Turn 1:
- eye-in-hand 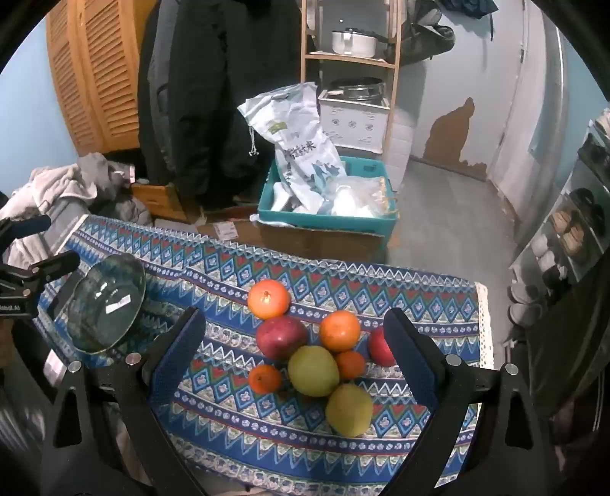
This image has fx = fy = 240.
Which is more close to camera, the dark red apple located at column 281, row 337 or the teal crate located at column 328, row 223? the dark red apple
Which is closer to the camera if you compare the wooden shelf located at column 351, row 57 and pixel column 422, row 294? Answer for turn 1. pixel column 422, row 294
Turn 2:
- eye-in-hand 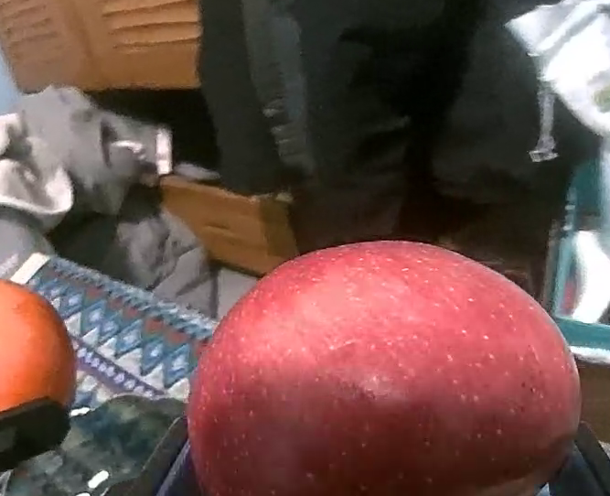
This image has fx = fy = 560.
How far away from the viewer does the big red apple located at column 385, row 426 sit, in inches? 3.1 inches
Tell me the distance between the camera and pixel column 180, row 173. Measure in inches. 43.1 inches
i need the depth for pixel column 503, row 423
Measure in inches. 3.1 inches
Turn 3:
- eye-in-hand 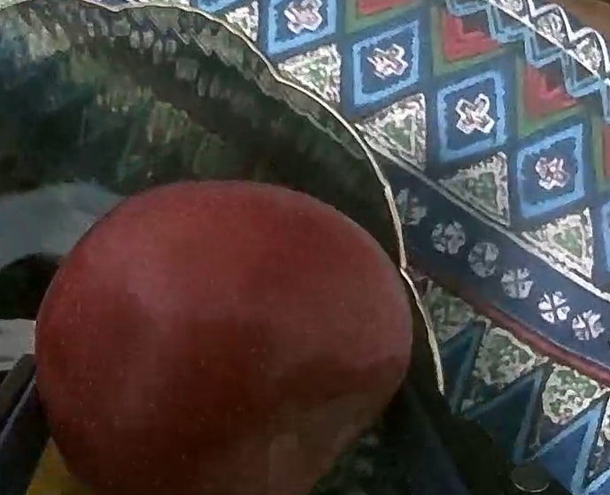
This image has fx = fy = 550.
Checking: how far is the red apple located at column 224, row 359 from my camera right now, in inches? 3.2 inches
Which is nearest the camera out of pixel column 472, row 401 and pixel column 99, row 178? pixel column 472, row 401
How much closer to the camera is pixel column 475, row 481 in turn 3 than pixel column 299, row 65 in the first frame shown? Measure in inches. 19.7 inches
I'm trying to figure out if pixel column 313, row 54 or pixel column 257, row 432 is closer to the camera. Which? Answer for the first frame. pixel column 257, row 432
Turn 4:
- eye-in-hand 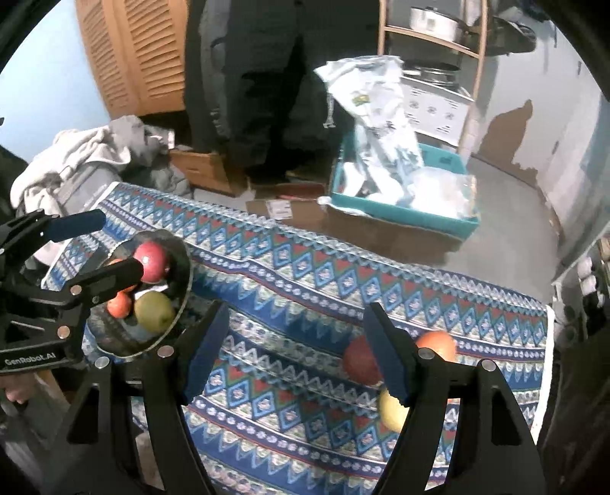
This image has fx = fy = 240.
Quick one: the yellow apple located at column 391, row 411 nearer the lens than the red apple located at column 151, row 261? yes
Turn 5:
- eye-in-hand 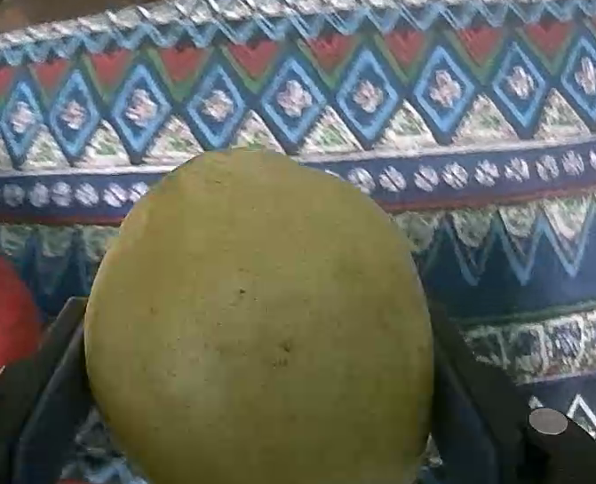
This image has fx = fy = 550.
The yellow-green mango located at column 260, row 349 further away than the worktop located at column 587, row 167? no
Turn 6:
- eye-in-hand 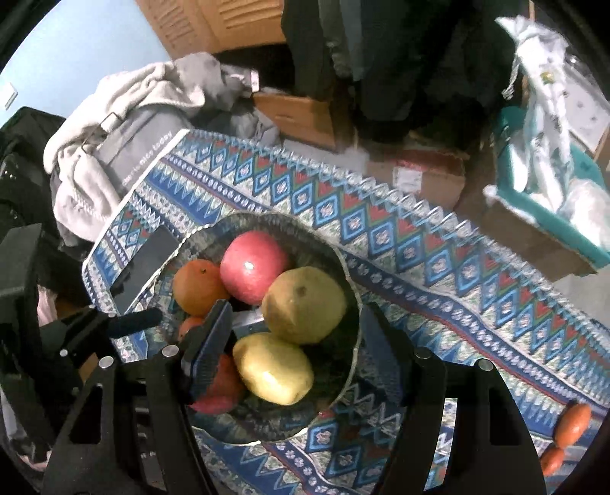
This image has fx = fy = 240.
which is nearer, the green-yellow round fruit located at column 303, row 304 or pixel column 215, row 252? the green-yellow round fruit located at column 303, row 304
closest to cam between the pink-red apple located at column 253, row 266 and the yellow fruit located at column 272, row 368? the yellow fruit
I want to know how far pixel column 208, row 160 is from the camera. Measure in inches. 14.2 inches
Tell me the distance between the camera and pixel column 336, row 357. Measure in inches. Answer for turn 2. 3.3 inches
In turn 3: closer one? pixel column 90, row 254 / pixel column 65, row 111 pixel column 90, row 254
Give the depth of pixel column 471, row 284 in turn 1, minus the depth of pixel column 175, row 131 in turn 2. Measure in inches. -30.0 inches
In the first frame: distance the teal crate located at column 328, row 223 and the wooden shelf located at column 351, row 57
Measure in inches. 20.5 inches
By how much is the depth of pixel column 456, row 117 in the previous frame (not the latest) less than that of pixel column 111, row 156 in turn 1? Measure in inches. 23.9 inches
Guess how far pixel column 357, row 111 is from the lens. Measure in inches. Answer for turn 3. 7.3 inches
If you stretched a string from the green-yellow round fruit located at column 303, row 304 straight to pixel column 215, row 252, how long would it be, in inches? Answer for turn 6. 5.9 inches
